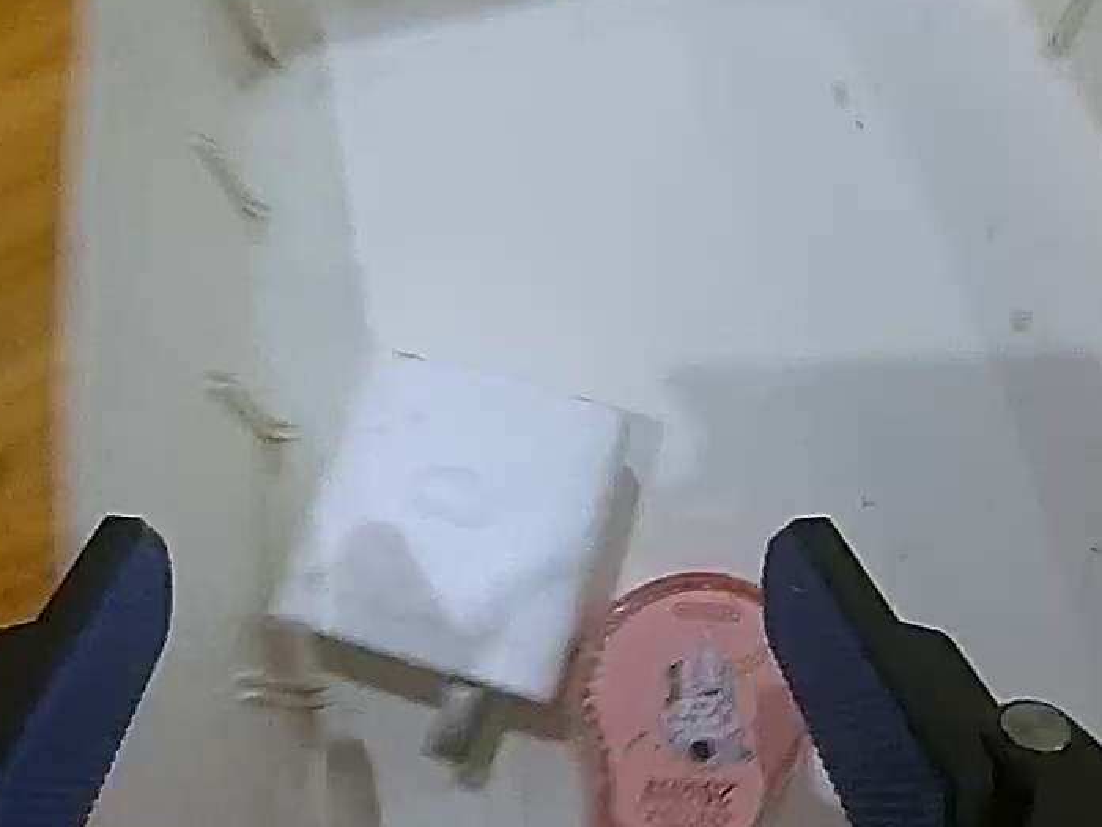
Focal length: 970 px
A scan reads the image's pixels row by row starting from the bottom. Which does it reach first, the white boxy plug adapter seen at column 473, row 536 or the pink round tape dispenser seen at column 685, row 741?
The pink round tape dispenser
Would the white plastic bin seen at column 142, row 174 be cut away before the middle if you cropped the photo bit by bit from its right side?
No
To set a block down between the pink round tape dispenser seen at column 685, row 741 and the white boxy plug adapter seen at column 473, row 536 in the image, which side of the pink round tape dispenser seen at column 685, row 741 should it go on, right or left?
Left
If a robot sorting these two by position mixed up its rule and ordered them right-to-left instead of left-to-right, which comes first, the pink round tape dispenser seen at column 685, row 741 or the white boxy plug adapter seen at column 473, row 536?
The pink round tape dispenser
